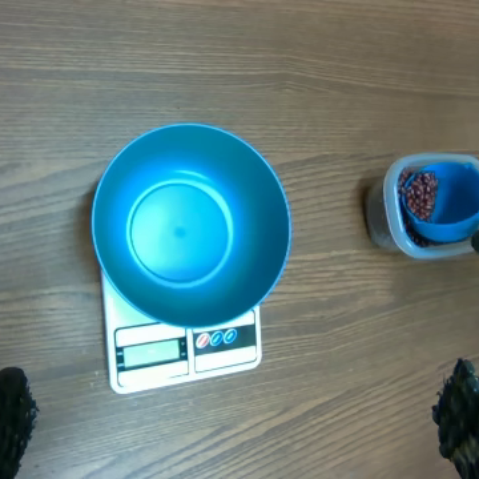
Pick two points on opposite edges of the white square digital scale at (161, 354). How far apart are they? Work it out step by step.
Actual size: about 15.1 cm
Edges: (105, 334), (258, 325)
Size in the image = sqrt((258 - 105)^2 + (334 - 325)^2) = 153 px
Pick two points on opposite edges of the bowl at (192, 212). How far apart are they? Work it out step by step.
Actual size: about 16.7 cm
Edges: (190, 124), (190, 326)
Size in the image = 326 - 124 = 202 px
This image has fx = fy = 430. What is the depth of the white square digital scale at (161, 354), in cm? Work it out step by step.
Depth = focal length * actual size / size in the image = 430 * 15.1 / 153 = 42.4 cm
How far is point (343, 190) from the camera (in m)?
0.534
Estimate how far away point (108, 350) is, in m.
0.394
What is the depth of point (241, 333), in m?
0.443
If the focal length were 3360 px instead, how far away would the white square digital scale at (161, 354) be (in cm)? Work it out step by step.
Depth = focal length * actual size / size in the image = 3360 * 15.1 / 153 = 331.6 cm
